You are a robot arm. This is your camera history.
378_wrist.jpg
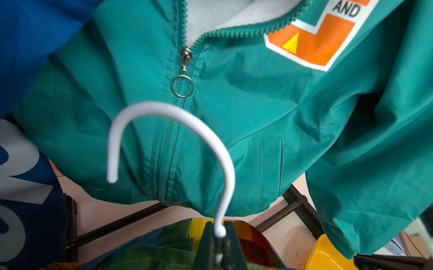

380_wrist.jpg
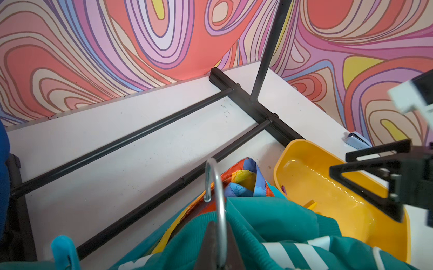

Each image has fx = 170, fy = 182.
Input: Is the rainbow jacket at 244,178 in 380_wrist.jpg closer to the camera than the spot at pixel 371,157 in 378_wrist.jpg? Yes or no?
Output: no
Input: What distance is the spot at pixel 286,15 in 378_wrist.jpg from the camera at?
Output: 4.2 inches
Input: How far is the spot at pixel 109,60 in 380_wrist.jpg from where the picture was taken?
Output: 18.6 inches
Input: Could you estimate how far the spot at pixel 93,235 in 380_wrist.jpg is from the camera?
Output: 12.0 inches
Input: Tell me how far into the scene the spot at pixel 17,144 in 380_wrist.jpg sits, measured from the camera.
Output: 15.4 inches
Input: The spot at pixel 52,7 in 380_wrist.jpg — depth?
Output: 14.0 inches
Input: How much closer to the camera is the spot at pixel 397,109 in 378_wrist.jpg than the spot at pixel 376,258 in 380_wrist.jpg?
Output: 1.9 inches
